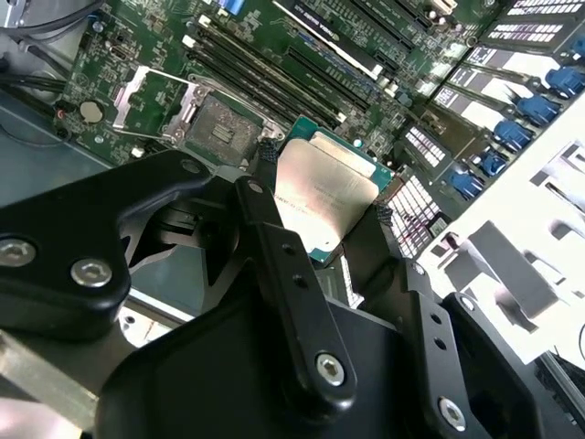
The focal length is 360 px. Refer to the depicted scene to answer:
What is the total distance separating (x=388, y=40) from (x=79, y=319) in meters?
0.327

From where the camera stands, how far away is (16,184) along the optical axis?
0.271 meters

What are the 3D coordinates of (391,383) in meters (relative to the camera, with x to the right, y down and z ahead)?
(0.021, 0.034, 0.075)

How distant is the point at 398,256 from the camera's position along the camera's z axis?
124mm

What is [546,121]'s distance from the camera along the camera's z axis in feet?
0.702

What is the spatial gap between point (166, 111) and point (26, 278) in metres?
0.315

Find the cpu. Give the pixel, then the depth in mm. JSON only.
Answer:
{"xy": [321, 194], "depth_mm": 145}

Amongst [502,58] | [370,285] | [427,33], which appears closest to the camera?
[370,285]

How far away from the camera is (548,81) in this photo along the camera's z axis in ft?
0.717

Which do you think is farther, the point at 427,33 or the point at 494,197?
the point at 427,33

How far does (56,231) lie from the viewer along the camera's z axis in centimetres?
6.7

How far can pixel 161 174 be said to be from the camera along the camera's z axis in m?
0.097

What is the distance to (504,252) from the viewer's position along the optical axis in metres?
0.365

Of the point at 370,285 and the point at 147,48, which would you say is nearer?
the point at 370,285

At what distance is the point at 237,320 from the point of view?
71 millimetres

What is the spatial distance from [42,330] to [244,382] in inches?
1.36

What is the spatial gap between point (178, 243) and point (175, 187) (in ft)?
0.058

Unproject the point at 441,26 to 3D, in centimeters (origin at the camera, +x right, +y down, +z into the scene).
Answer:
(12.9, -16.2, 30.6)
